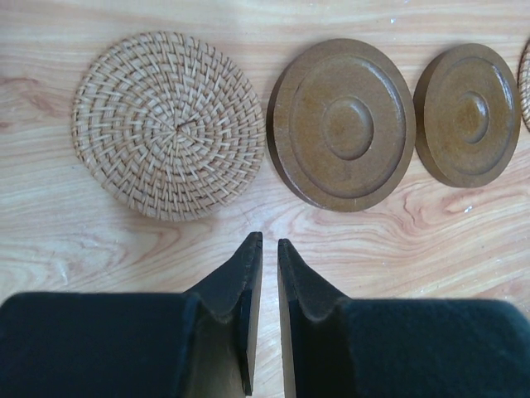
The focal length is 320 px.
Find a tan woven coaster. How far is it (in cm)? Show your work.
Location: (168, 126)
Edge pixels: (100, 56), (238, 194)
Span in the image = sqrt((238 - 100)^2 + (194 - 56)^2) = 195 px
Actual span: about 9.7 cm
Distance from the camera = focal length * actual span / span in the image = 320 * 9.7 / 195 = 15.9 cm
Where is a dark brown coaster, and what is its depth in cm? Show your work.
Location: (466, 99)
Edge pixels: (464, 45), (471, 186)
Span in the image = sqrt((471 - 464)^2 + (186 - 45)^2) = 141 px
Actual span: about 10.7 cm
Distance from the camera = focal length * actual span / span in the image = 320 * 10.7 / 141 = 24.3 cm
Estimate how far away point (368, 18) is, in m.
0.216
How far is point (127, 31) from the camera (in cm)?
16.3
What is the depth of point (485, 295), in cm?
29.1
